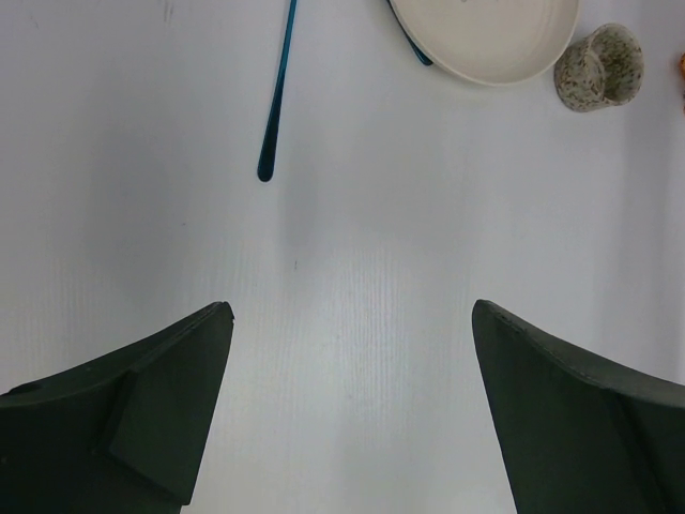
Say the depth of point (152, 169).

Around 28.4cm

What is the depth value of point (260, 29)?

Around 30.4cm

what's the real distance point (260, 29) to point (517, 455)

Around 31.3cm

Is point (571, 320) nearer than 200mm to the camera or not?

No

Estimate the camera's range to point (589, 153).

Around 41.5cm

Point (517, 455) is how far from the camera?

Around 10.8cm

